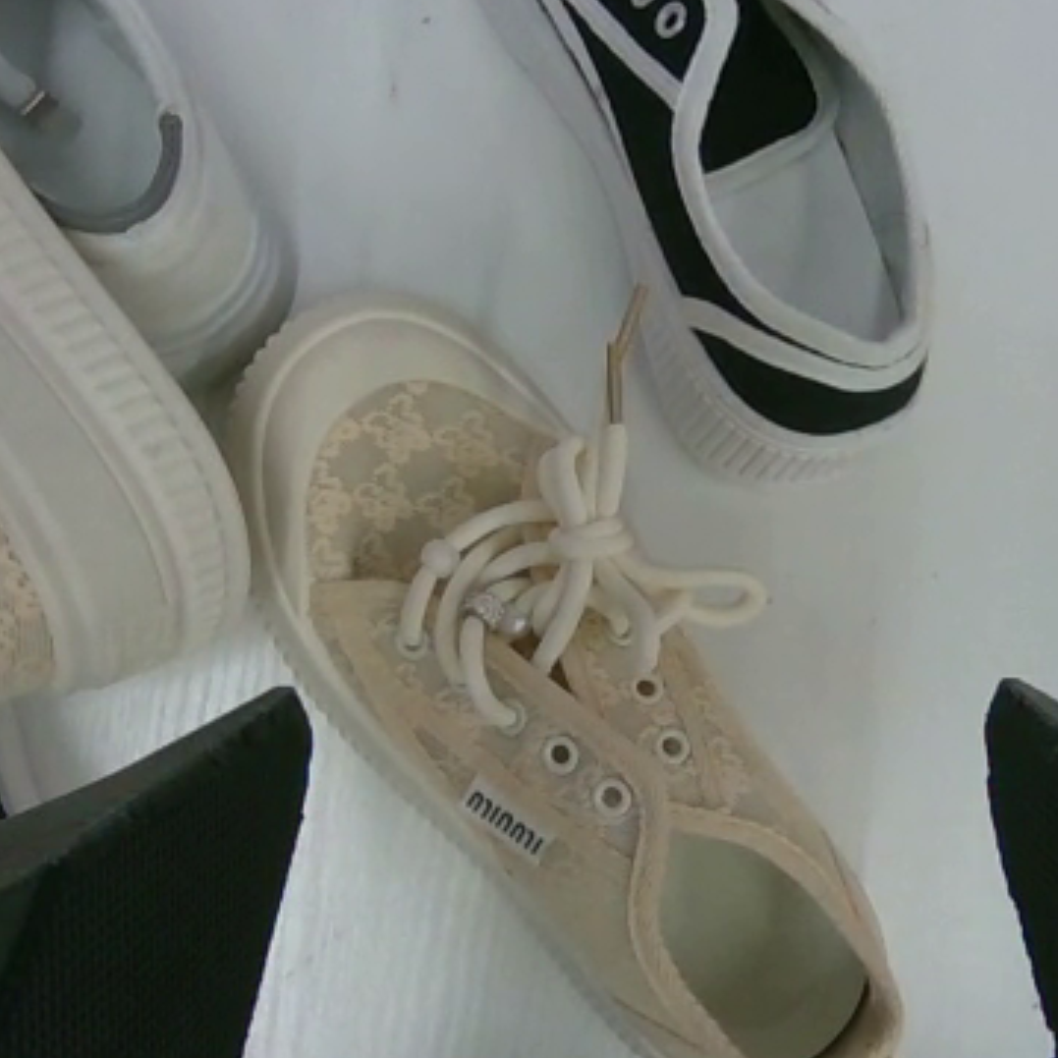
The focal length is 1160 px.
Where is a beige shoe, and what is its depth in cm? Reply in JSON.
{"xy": [473, 611], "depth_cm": 28.1}
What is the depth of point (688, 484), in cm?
35.7
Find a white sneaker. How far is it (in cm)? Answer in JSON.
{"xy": [39, 30], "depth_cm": 29.2}
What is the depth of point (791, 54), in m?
0.316
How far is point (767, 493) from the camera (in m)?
0.362
